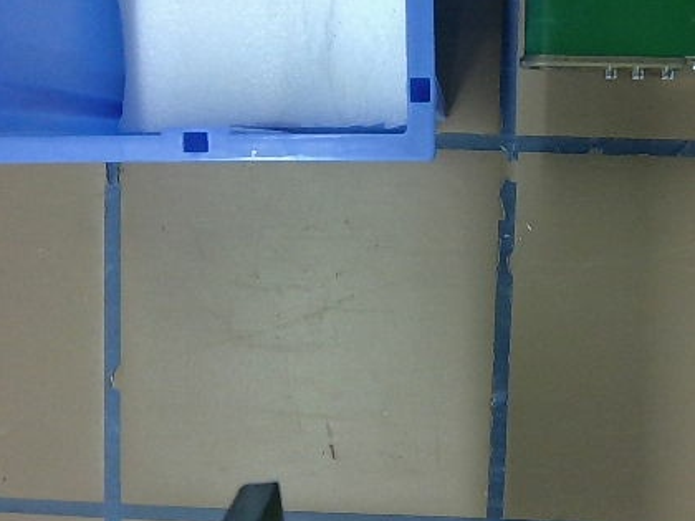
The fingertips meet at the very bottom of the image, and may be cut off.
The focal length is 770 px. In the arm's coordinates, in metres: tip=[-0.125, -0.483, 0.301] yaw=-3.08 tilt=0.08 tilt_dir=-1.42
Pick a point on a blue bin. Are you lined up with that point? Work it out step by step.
Blue bin: pixel (40, 42)
Spot straight below the gripper: (480, 299)
Gap right in the picture ≈ -0.208 m
Gap up in the picture ≈ 0.140 m
Picture right, in the arm's axes = (cos(yaw), sin(yaw)) = (cos(-3.08), sin(-3.08)) = (-0.998, -0.062)
Picture up, in the arm's axes = (-sin(yaw), cos(yaw)) = (0.062, -0.998)
Move = gap right × picture right + gap up × picture up = -0.208 × (-0.998, -0.062) + 0.140 × (0.062, -0.998) = (0.216, -0.127) m
New position = tip + move = (-0.125, -0.483) + (0.216, -0.127) = (0.091, -0.610) m
Length of the move = √(0.216² + (-0.127)²) = 0.251 m
Lined up (within 0.02 m)? 0.251 ≥ 0.02, so no
